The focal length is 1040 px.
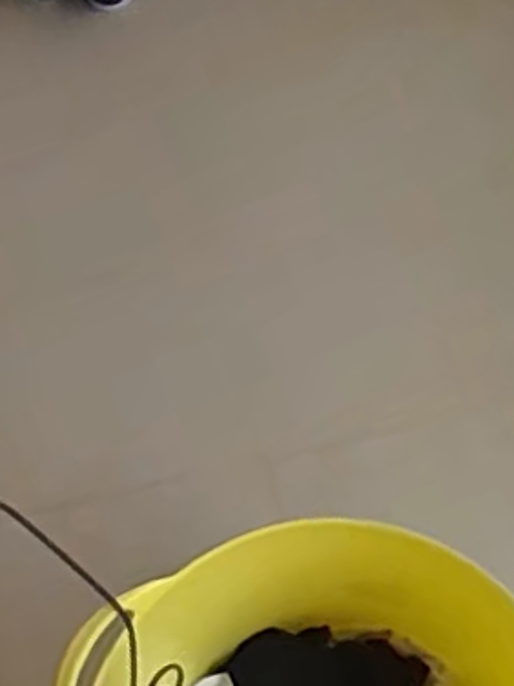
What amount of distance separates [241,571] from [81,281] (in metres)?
0.553

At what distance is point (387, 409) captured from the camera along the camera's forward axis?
3.935ft

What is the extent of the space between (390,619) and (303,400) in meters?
0.301

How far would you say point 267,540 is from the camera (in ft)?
2.790

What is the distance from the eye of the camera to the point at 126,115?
1358mm

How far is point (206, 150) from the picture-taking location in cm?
135.1

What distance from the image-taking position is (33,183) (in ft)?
4.452

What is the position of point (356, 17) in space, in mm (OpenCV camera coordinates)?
(127, -408, 1343)

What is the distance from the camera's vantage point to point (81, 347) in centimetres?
128.3

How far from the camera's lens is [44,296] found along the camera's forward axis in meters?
1.311

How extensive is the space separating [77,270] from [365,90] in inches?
16.81

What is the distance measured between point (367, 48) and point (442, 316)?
358 mm

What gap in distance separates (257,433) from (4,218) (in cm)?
43.8

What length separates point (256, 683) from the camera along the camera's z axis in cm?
100.8

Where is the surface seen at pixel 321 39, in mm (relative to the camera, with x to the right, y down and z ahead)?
(84, -382, 1350)

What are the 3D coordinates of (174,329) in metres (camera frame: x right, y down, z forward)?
(-0.100, -0.015, 1.282)

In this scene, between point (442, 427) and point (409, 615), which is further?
point (442, 427)

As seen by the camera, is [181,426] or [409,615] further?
[181,426]

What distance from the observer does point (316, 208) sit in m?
1.322

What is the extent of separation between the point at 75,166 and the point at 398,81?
1.385ft

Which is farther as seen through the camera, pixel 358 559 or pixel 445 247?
pixel 445 247
